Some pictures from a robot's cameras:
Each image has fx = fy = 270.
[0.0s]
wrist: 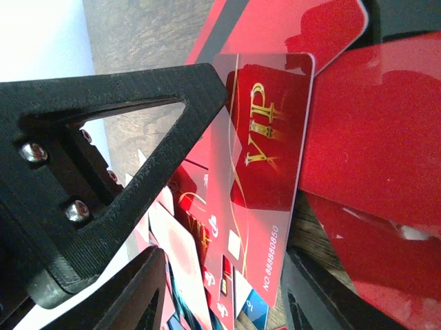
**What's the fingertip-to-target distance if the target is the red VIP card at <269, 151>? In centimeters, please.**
4.2

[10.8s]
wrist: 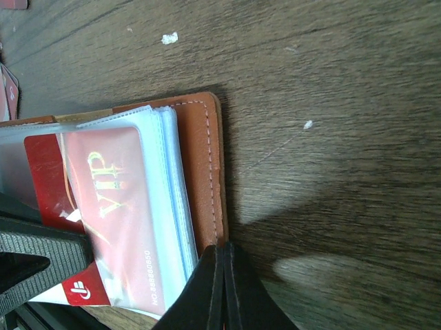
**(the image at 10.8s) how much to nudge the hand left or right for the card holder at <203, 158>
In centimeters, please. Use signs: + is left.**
0.7

